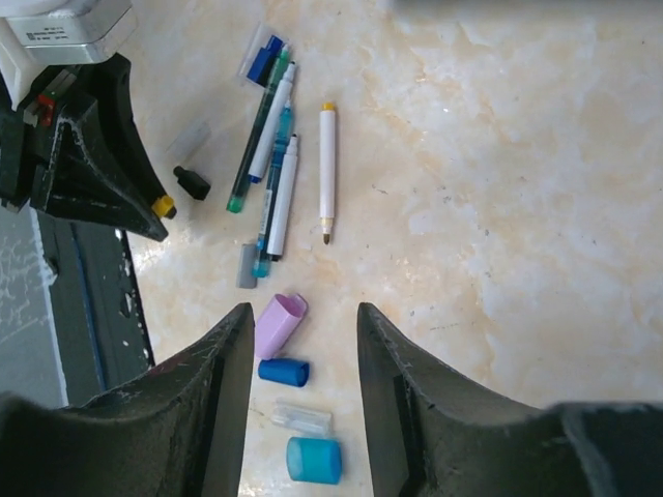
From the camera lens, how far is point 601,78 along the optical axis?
0.216 m

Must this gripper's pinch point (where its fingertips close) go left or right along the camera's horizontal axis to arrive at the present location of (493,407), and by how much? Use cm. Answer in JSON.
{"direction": "right", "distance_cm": 3.3}

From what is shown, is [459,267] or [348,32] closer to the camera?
[459,267]

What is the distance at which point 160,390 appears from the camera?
0.251ft

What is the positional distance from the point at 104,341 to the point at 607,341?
0.379 m

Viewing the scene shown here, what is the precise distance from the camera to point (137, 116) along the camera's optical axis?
384mm

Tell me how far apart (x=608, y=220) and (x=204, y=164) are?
0.875ft

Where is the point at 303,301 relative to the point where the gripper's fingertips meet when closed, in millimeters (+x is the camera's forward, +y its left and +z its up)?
(143, 10, -13)

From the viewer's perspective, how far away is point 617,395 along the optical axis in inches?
8.20

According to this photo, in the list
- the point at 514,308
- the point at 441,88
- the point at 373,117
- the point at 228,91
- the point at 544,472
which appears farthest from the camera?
the point at 228,91

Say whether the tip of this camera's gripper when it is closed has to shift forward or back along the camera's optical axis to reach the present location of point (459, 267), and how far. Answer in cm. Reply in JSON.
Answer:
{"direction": "forward", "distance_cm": 9.7}

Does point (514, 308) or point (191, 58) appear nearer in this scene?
point (514, 308)

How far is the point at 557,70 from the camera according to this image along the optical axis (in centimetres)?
22.6

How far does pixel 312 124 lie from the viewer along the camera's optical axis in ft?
0.969

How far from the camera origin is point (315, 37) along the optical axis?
297 mm

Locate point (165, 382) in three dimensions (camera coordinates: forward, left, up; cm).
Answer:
(8.2, 3.1, -2.5)

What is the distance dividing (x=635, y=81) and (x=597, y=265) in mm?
87

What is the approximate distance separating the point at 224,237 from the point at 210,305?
52 millimetres

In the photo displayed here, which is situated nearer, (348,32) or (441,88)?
(441,88)

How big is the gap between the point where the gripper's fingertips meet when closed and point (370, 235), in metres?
0.131

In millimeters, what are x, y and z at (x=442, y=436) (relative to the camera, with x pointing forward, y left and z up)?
(54, -13, -22)

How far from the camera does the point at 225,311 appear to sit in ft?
1.069

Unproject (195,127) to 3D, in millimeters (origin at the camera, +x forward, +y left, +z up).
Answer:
(347, 107, 94)

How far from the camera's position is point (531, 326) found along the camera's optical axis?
227mm

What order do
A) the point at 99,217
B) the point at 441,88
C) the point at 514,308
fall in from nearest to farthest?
1. the point at 514,308
2. the point at 441,88
3. the point at 99,217

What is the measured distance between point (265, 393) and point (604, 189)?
23.4 cm

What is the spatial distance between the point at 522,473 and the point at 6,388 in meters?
0.570
